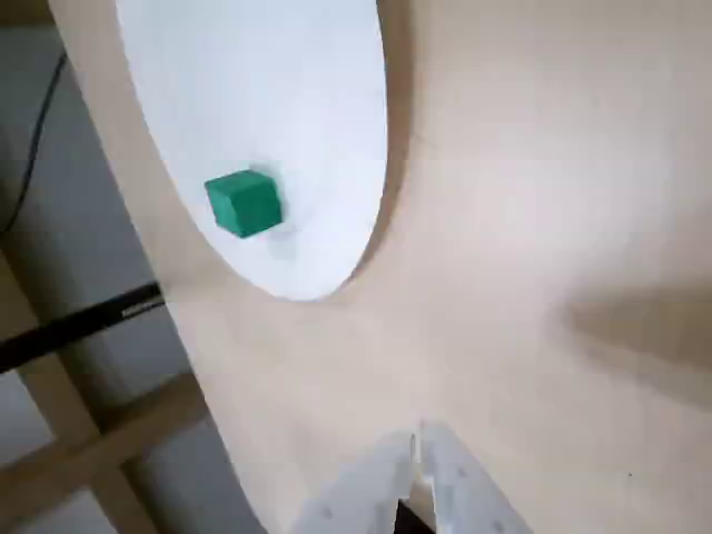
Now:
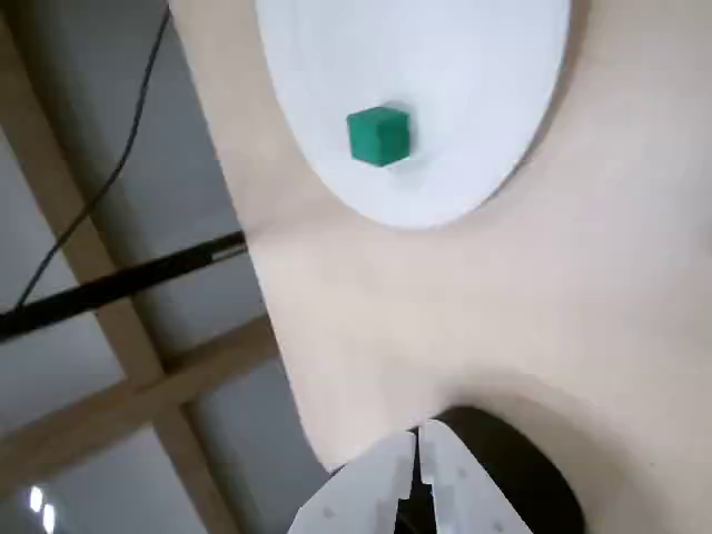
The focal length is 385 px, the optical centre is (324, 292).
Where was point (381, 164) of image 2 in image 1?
[243, 235]
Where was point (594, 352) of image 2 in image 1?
[484, 439]
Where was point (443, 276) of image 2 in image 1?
[336, 347]
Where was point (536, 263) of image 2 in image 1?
[415, 341]
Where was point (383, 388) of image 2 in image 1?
[304, 457]
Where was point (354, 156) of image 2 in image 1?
[219, 225]
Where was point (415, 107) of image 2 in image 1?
[278, 173]
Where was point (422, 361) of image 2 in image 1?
[333, 432]
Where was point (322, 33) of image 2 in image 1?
[185, 92]
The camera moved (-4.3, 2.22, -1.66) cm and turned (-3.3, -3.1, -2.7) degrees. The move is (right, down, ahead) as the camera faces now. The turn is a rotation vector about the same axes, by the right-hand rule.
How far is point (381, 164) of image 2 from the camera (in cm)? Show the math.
In image 1: (243, 235)
Lens distortion: small
Without the rotation = (243, 235) rotated by (3.3, 3.1, 2.7) degrees = (267, 210)
Disparity in x = 267 - 381 = -114 px
Pixels from centre = 267 - 324 = -57 px
Depth = (focal length * move right - pixels from centre * move ahead) / disparity = (385 * (-4.3) - (-57) * (-1.66)) / (-114) = (-1655.5 - 94.62) / (-114) = -1750.12 / (-114) = 15.4 cm
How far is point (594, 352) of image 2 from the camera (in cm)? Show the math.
In image 1: (484, 439)
Lens distortion: small
Without the rotation = (484, 439) rotated by (3.3, 3.1, 2.7) degrees = (499, 425)
Disparity in x = 499 - 594 = -95 px
Pixels from centre = 499 - 324 = 175 px
Depth = (focal length * move right - pixels from centre * move ahead) / disparity = (385 * (-4.3) - 175 * (-1.66)) / (-95) = (-1655.5 - (-290.5)) / (-95) = -1365 / (-95) = 14.4 cm
